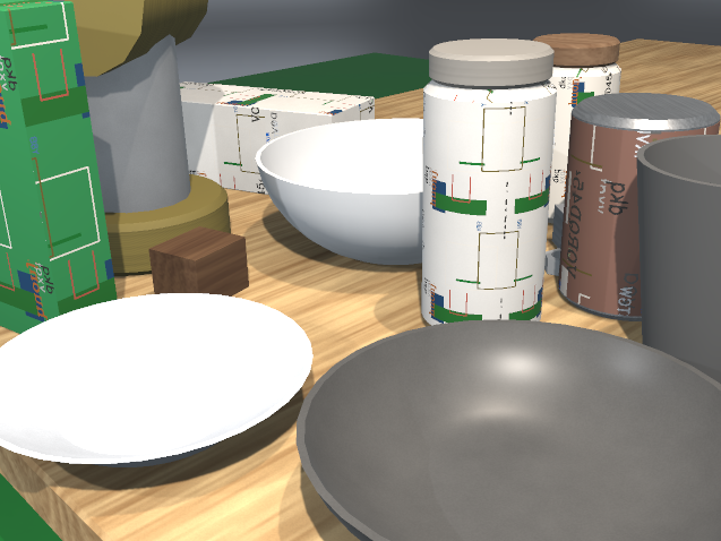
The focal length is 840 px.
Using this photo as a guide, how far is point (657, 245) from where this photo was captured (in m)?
0.372

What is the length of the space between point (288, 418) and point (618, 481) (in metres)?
0.142

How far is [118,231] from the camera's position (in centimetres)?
51.4

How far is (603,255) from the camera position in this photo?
1.463 feet

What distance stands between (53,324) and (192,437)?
0.111m

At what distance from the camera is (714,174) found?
414 millimetres

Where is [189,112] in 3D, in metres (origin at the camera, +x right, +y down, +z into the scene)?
(-0.139, -0.129, 0.682)

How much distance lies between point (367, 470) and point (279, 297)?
0.191 metres

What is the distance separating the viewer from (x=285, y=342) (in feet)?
1.320

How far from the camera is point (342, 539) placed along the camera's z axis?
304 millimetres

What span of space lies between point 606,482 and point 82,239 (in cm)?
27.7

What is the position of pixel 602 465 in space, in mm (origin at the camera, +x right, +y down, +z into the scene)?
(96, 77, 334)

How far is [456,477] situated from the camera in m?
0.329

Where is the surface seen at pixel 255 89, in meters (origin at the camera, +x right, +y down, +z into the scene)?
(-0.090, -0.154, 0.715)

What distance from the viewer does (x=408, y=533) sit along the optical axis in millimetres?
297

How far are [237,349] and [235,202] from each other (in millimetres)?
263

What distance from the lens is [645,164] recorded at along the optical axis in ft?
1.206

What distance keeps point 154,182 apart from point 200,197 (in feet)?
0.122

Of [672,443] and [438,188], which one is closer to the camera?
[672,443]
